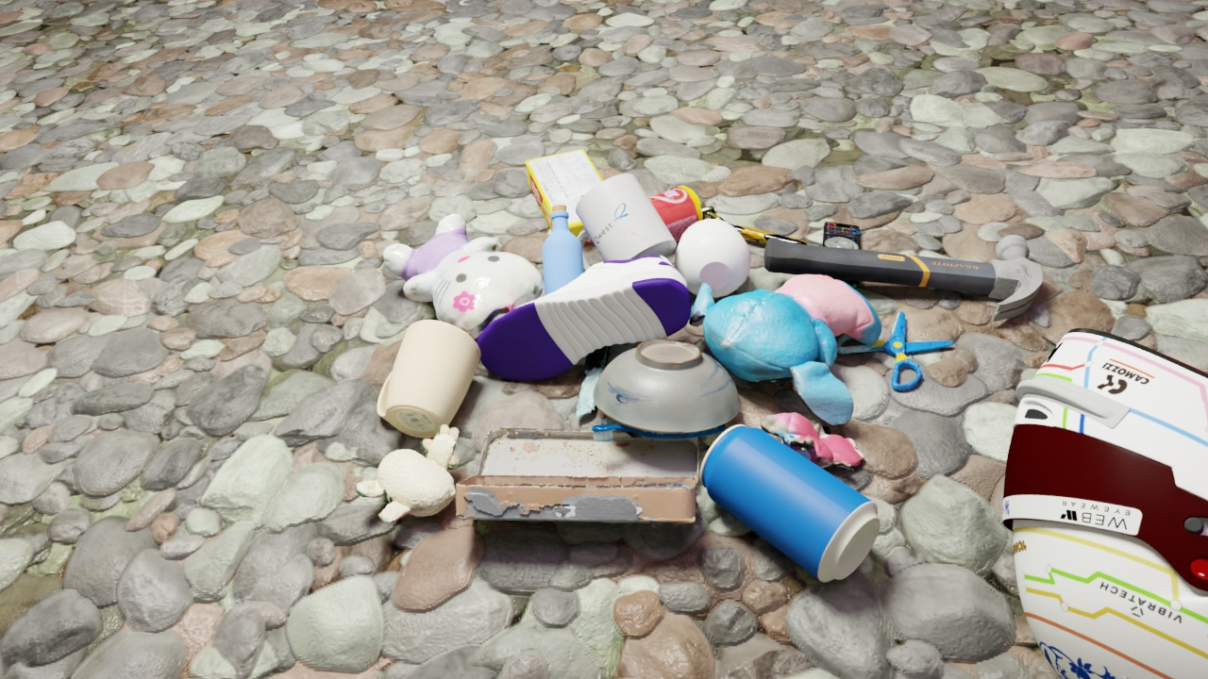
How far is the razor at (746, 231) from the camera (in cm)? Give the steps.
Edge pixels: (702, 207), (806, 244)
Actual size parallel to the image plane ≈ 14.2 cm
Size in pixels = sqrt((806 - 702)^2 + (244 - 207)^2) = 110 px
Focal length ≈ 870 px
Depth = focal length * actual size / size in pixels = 870 * 14.2 / 110 = 112.3 cm
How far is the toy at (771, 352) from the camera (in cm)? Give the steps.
Edge pixels: (692, 318), (878, 318)
Actual size parallel to the image plane ≈ 19.7 cm
Size in pixels = 878 - 692 = 186 px
Depth = focal length * actual size / size in pixels = 870 * 19.7 / 186 = 92.1 cm
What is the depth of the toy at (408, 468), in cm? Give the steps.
Edge pixels: (357, 488), (459, 434)
Actual size parallel to the image plane ≈ 11.0 cm
Size in pixels = sqrt((459 - 357)^2 + (488 - 434)^2) = 115 px
Depth = focal length * actual size / size in pixels = 870 * 11.0 / 115 = 83.2 cm
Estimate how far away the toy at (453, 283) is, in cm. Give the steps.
Edge pixels: (383, 253), (542, 288)
Actual size parallel to the image plane ≈ 19.7 cm
Size in pixels = sqrt((542 - 383)^2 + (288 - 253)^2) = 163 px
Depth = focal length * actual size / size in pixels = 870 * 19.7 / 163 = 105.1 cm
